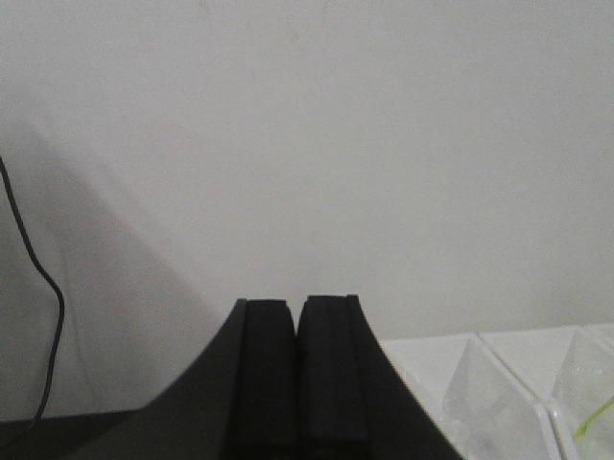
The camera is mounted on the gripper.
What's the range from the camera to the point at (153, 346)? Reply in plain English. From where the picture was taken, the point at (153, 346) is about 74.1 cm away.
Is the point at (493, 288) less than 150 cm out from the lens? Yep.
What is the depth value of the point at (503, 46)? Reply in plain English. From the viewpoint of this photo, the point at (503, 46) is 67.8 cm away.
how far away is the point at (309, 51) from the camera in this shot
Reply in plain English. The distance from the camera to the point at (309, 51) is 66.3 cm.
